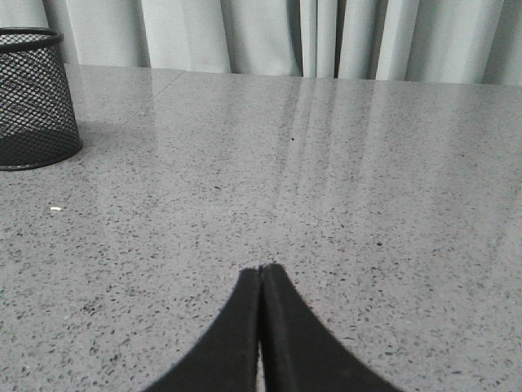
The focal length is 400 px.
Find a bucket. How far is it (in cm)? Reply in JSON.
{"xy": [33, 98], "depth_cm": 30.8}
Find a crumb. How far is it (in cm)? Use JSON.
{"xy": [55, 208], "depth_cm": 27.8}
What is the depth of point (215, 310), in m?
0.201
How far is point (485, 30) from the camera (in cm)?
55.4
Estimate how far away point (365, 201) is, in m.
0.296
